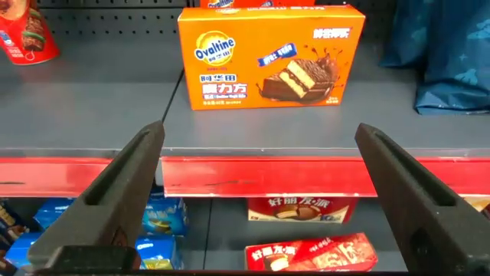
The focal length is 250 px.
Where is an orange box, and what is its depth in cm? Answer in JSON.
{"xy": [268, 56], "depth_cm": 30.7}
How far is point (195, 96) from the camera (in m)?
0.324
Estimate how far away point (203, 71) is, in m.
0.310
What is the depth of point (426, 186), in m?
0.085
